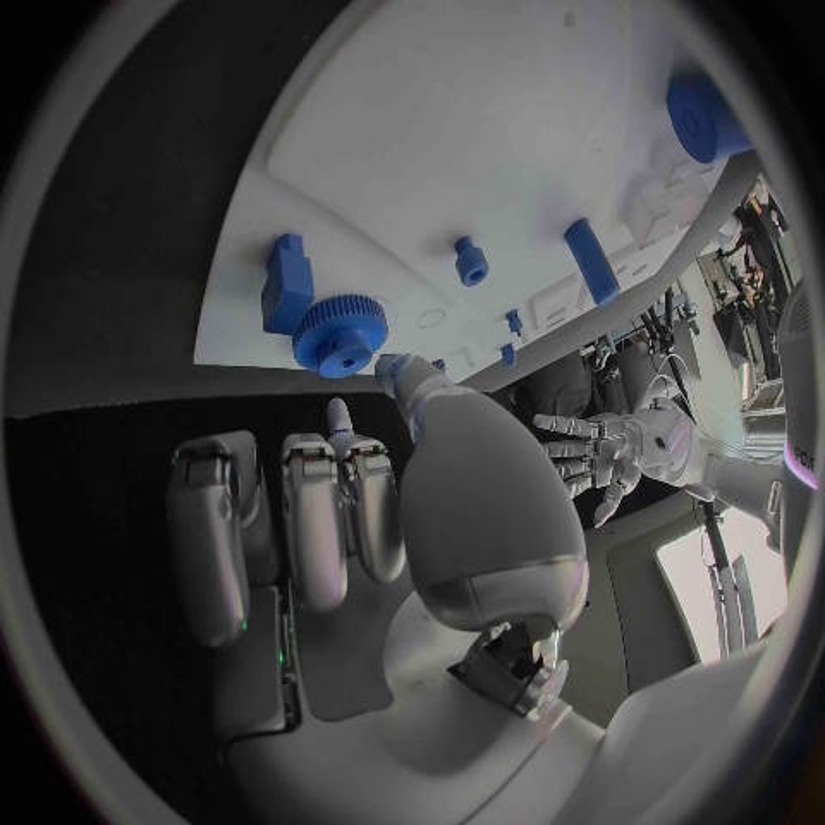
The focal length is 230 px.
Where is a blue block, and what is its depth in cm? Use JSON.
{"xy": [287, 281], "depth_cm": 6.4}
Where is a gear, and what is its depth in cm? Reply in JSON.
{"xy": [339, 336], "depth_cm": 12.1}
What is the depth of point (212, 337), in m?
0.09
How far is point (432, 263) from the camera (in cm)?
9.3
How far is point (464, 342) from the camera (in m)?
0.24
